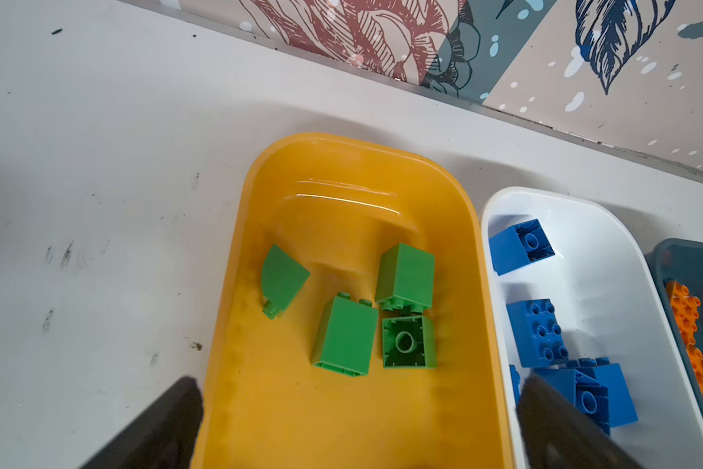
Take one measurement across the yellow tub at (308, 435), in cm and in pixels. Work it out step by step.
Physical size ≈ 16.2 cm
Edge pixels: (217, 318), (492, 318)
Size in pixels = 492 - 217 = 275 px
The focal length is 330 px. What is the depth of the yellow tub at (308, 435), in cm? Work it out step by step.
Distance = focal length · physical size / size in pixels = 330 · 16.2 / 275 = 19.4 cm
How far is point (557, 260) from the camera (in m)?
0.330
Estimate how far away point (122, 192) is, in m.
0.235
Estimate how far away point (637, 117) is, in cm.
44.4
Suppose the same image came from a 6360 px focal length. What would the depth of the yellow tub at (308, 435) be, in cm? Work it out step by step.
Distance = focal length · physical size / size in pixels = 6360 · 16.2 / 275 = 374.7 cm
